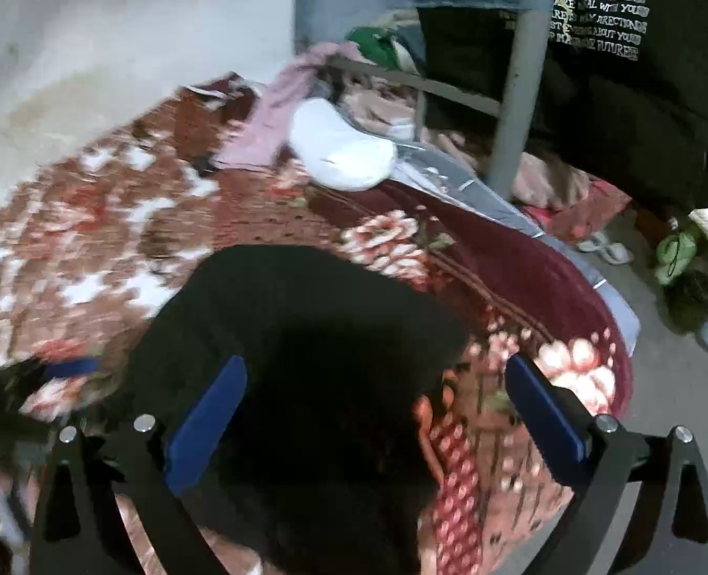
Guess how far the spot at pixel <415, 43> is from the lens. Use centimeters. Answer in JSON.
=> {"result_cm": 68.4}
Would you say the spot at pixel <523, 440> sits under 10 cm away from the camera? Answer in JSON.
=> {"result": false}
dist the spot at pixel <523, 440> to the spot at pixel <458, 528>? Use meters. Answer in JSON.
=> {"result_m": 0.096}
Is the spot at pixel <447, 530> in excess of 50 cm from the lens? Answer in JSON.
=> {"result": false}
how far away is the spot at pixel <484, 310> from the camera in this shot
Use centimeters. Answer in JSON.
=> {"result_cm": 31.0}
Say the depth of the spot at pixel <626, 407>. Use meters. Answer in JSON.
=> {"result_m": 0.244}
